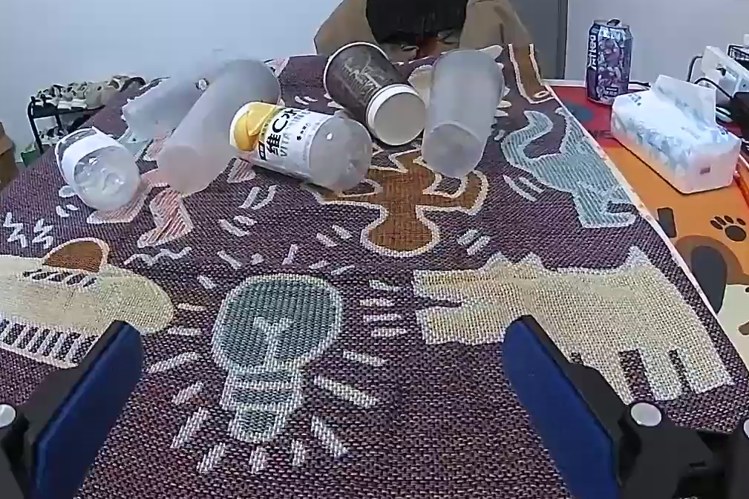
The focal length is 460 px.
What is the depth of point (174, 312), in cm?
28.7
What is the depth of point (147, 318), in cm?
28.4
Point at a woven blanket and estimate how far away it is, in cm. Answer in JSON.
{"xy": [322, 460], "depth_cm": 18.8}
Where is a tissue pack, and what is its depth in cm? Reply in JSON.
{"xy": [664, 125], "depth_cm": 35.6}
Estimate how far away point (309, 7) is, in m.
1.81
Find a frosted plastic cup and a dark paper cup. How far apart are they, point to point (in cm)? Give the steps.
Frosted plastic cup: pixel (467, 81), depth ≈ 43.7 cm
Dark paper cup: pixel (364, 81), depth ≈ 47.2 cm
Gap across the image ≈ 10.3 cm
Depth gap = 47.2 − 43.7 = 3.5 cm
Distance = √(gap across the image² + depth gap²) = √(10.3² + 3.5²) = 10.9 cm
